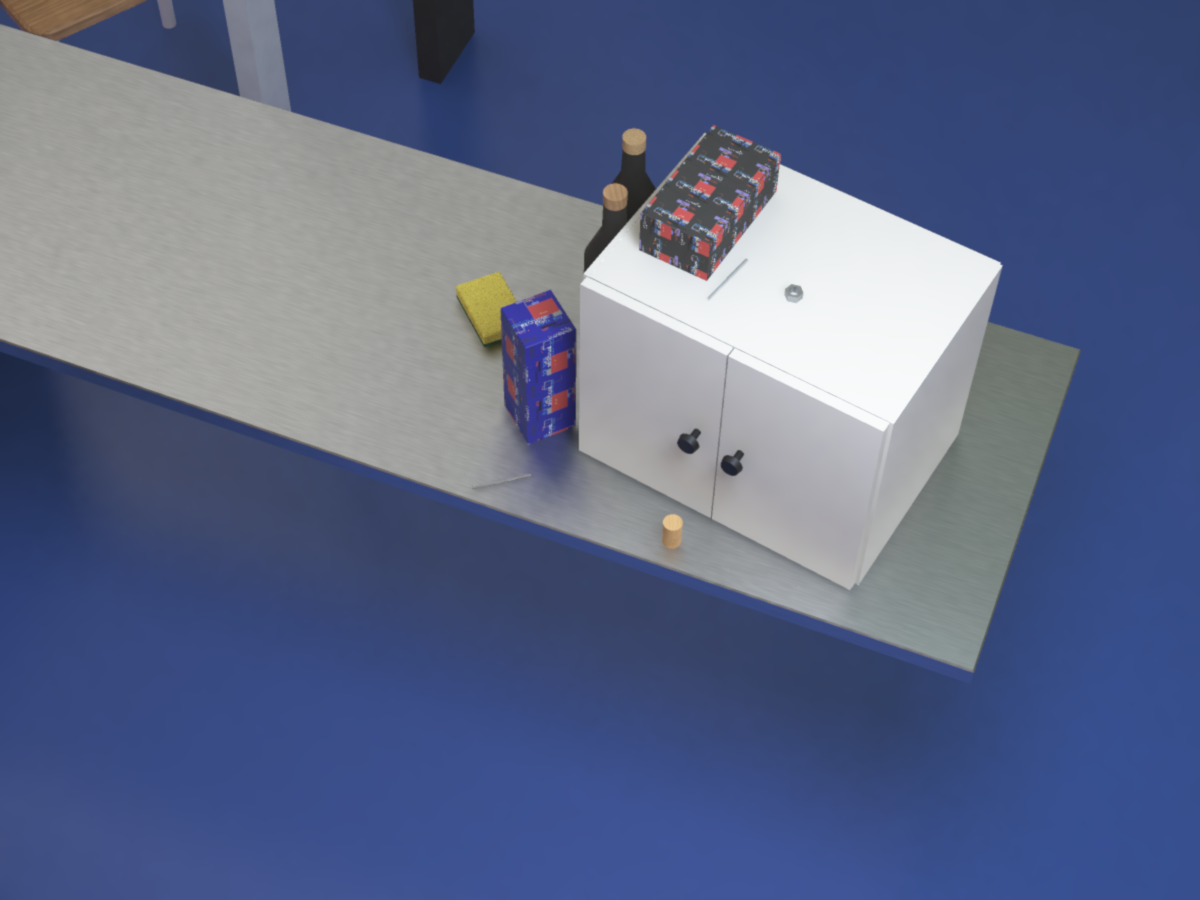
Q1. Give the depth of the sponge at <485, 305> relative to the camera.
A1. approximately 2.7 m

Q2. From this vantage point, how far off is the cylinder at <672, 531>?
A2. approximately 2.4 m

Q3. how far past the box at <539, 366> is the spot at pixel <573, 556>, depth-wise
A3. approximately 0.9 m

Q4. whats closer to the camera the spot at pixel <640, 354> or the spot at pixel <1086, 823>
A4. the spot at pixel <640, 354>

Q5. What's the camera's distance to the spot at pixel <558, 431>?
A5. approximately 2.6 m

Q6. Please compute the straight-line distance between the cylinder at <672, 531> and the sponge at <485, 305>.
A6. approximately 0.5 m

